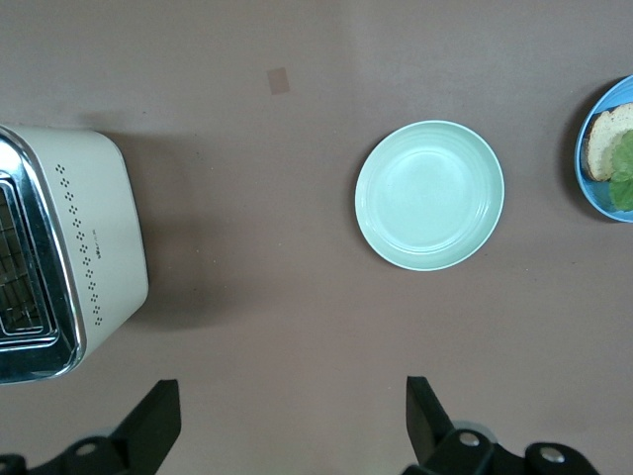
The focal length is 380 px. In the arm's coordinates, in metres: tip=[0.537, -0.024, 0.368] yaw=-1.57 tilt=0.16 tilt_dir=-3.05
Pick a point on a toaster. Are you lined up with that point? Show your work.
Toaster: pixel (73, 271)
Spot straight below the gripper: (307, 219)
Error right in the picture ≈ -0.223 m
Error up in the picture ≈ -0.012 m
Picture right, in the arm's axes = (cos(yaw), sin(yaw)) = (cos(-1.57), sin(-1.57)) = (0.001, -1.000)
Picture up, in the arm's axes = (-sin(yaw), cos(yaw)) = (1.000, 0.001)
Move = error right × picture right + error up × picture up = -0.223 × (0.001, -1.000) + (-0.012) × (1.000, 0.001) = (-0.012, 0.223) m
New position = tip + move = (0.537, -0.024) + (-0.012, 0.223) = (0.525, 0.199) m
Length of the move = √((-0.012)² + 0.223²) = 0.223 m
Lined up (within 0.02 m)? 0.223 ≥ 0.02, so no
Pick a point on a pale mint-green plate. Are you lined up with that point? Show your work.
Pale mint-green plate: pixel (429, 187)
Spot straight below the gripper: (307, 219)
Error right in the picture ≈ 0.166 m
Error up in the picture ≈ 0.041 m
Picture right, in the arm's axes = (cos(yaw), sin(yaw)) = (cos(-1.57), sin(-1.57)) = (0.001, -1.000)
Picture up, in the arm's axes = (-sin(yaw), cos(yaw)) = (1.000, 0.001)
Move = error right × picture right + error up × picture up = 0.166 × (0.001, -1.000) + 0.041 × (1.000, 0.001) = (0.041, -0.166) m
New position = tip + move = (0.537, -0.024) + (0.041, -0.166) = (0.578, -0.190) m
Length of the move = √(0.041² + (-0.166)²) = 0.171 m
Lined up (within 0.02 m)? 0.171 ≥ 0.02, so no
